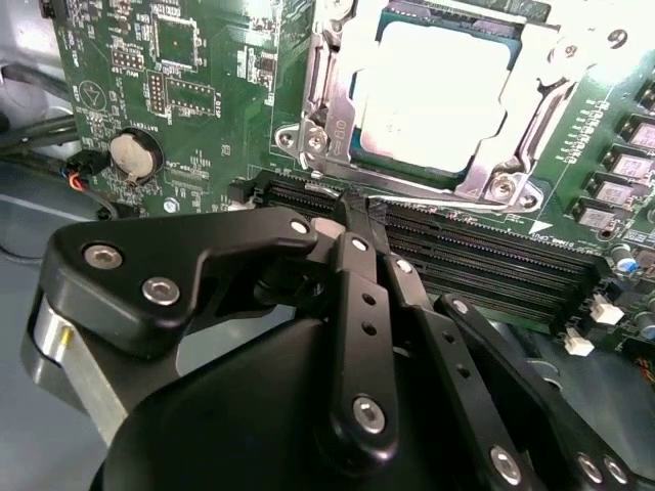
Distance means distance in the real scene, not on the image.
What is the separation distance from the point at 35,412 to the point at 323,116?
0.135 m

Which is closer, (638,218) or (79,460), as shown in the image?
(79,460)

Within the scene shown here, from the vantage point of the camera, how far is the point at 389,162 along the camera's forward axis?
15.0cm

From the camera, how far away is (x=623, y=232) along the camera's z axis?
149 mm

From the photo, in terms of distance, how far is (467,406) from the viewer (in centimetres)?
7.3

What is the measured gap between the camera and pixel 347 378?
0.220 ft

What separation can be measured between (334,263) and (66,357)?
0.062 metres

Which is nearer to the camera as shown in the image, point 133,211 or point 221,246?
point 221,246

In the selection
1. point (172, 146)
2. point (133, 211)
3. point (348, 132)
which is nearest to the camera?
point (348, 132)

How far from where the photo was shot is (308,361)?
78 mm

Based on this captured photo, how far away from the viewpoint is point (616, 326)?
17.4 cm

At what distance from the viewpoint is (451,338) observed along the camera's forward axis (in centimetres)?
9.5

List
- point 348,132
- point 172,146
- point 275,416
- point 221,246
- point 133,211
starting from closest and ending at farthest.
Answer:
point 275,416 → point 221,246 → point 348,132 → point 172,146 → point 133,211

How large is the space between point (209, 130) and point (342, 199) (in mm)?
64

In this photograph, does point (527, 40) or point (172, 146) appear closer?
point (527, 40)

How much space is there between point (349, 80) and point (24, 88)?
16.3cm

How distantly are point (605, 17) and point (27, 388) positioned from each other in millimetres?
210

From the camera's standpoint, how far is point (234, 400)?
0.209 feet

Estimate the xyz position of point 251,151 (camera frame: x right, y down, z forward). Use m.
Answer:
(-0.030, -0.037, 0.165)

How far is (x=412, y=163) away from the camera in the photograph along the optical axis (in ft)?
0.472

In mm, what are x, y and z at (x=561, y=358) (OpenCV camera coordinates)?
(105, 51, 179)

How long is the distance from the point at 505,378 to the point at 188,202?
149 mm

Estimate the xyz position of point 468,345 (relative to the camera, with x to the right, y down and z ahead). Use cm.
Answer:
(3.8, 2.7, 10.7)
